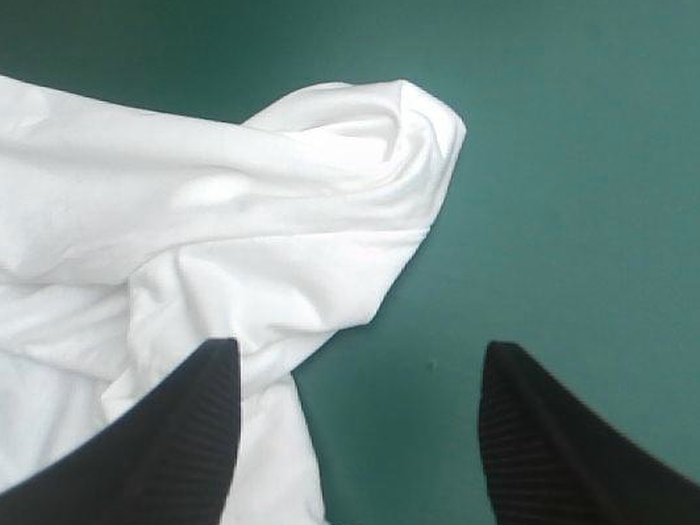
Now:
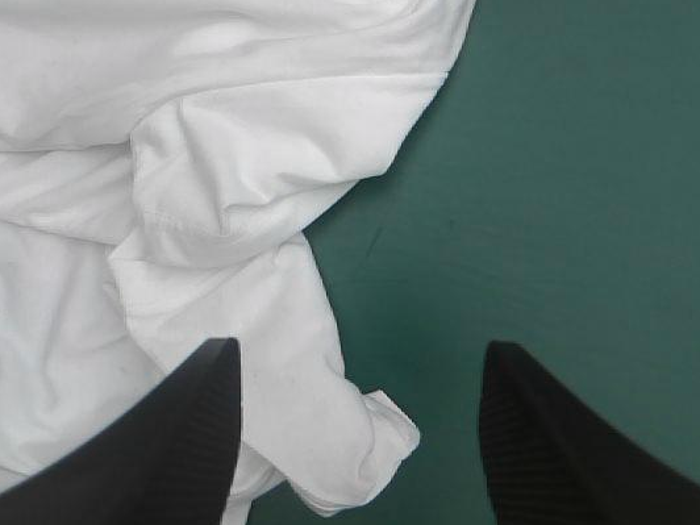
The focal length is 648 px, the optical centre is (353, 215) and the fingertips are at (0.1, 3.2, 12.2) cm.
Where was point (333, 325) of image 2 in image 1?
[315, 467]
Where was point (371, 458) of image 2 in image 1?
out of view
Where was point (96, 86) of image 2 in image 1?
[98, 229]
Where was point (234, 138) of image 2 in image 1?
[227, 288]
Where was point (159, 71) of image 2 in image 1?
[160, 222]
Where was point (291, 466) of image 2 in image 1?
out of view
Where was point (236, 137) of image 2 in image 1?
[229, 287]
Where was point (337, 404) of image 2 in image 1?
out of view
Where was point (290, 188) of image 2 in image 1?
[279, 336]
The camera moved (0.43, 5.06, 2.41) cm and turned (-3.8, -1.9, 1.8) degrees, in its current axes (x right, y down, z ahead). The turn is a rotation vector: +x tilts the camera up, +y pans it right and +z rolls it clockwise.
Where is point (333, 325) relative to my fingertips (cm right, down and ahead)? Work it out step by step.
Match in image 1: (315, 467)
Lens distortion: small
Without the rotation = (315, 467) rotated by (3.8, 1.9, -1.8) degrees = (344, 419)
Shift in y = 419 - 325 = 94 px
Pixels from centre = 419 - 215 = 204 px
Depth = (focal length * move down - pixels from centre * move ahead) / shift = (648 * 5.06 - 204 * 2.41) / 94 = (3278.88 - 491.64) / 94 = 2787.24 / 94 = 29.7 cm
Right of the camera = (x - centre x) * depth / focal length = (333 - 353) * 29.7 / 648 = -0.9 cm
Down from the camera = (y - centre y) * depth / focal length = (325 - 215) * 29.7 / 648 = 5.0 cm
Offset = (right, down, depth) - fingertips = (-0.9, 5.0, 29.7) - (0.1, 3.2, 12.2) = (-1.0, 1.8, 17.5) cm
Between the fingers? no
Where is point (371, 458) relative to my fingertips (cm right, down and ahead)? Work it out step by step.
Match in image 1: out of view, so can't triangulate
Estimated depth ~ 27.6 cm
Right of the camera = (x - centre x) * depth / focal length = (371 - 353) * 27.6 / 648 = 0.8 cm
Down from the camera = (y - centre y) * depth / focal length = (458 - 215) * 27.6 / 648 = 10.3 cm
Offset = (right, down, depth) - fingertips = (0.8, 10.3, 27.6) - (0.1, 3.2, 12.2) = (0.7, 7.1, 15.4) cm
Between the fingers? no
